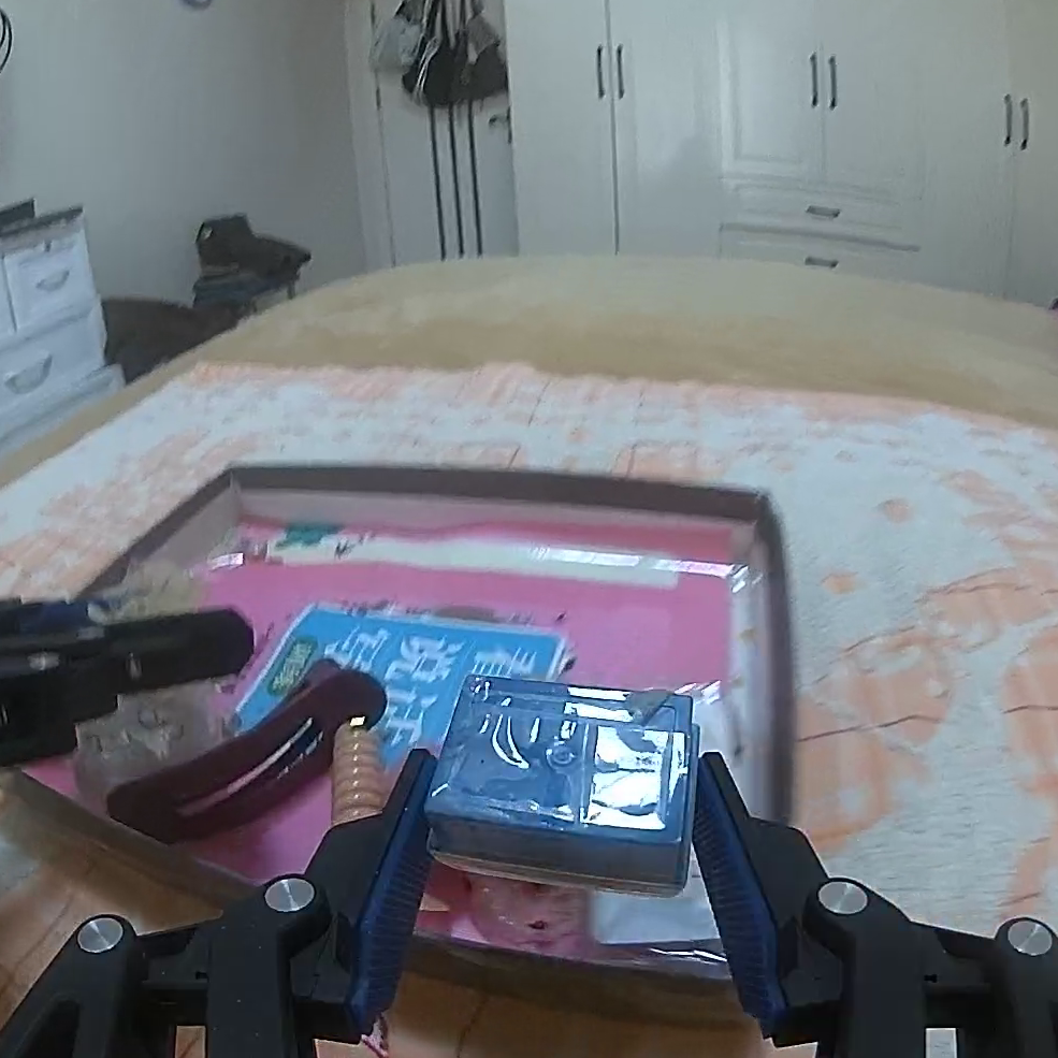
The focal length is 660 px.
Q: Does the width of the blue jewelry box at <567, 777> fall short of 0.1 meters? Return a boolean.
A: true
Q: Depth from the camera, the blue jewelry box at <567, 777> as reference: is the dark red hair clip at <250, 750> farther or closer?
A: farther
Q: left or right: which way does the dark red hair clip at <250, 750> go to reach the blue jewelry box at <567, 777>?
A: right
